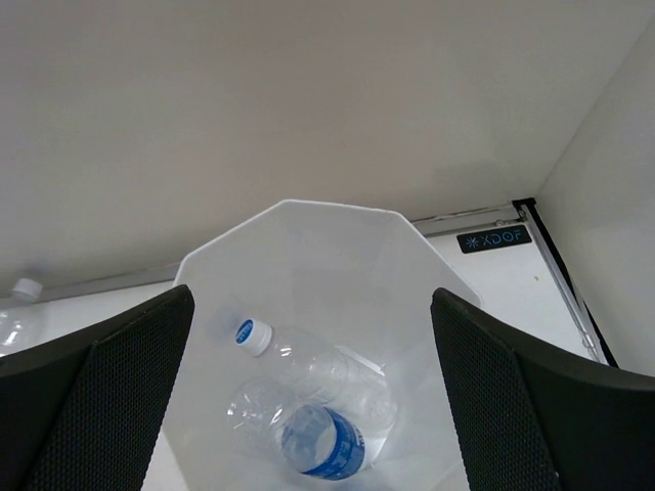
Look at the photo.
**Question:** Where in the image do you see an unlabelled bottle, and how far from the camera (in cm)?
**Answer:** <307, 360>, 39.3cm

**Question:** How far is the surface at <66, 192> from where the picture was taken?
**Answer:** Approximately 44.5cm.

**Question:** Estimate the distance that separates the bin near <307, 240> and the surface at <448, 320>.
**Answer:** roughly 21.9cm

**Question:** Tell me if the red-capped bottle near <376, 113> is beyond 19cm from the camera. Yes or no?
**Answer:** I can't see the red-capped bottle here.

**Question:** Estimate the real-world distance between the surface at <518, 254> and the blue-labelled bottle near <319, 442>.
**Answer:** approx 40.3cm

